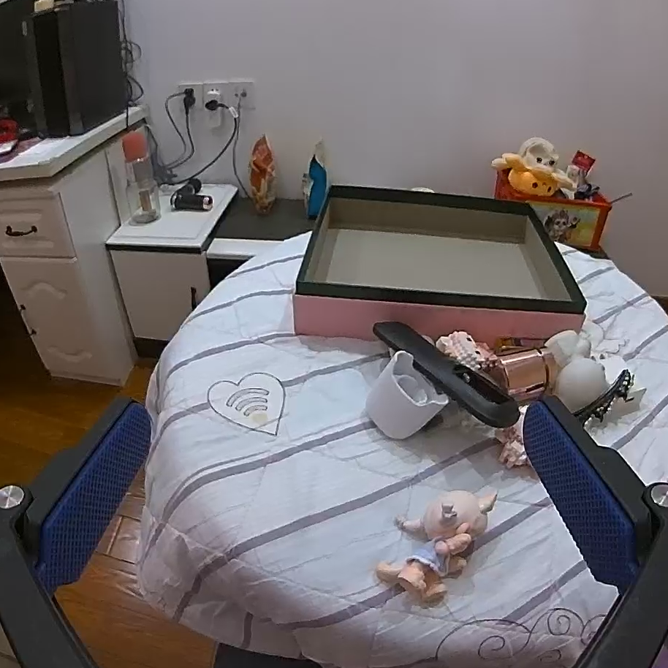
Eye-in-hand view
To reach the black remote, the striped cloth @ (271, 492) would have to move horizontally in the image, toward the right.
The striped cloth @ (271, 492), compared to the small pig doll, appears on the left side in the image.
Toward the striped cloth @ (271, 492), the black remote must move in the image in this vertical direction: down.
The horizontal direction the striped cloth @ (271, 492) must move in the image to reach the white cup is right.
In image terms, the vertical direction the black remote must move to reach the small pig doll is down.
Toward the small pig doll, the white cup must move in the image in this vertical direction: down.
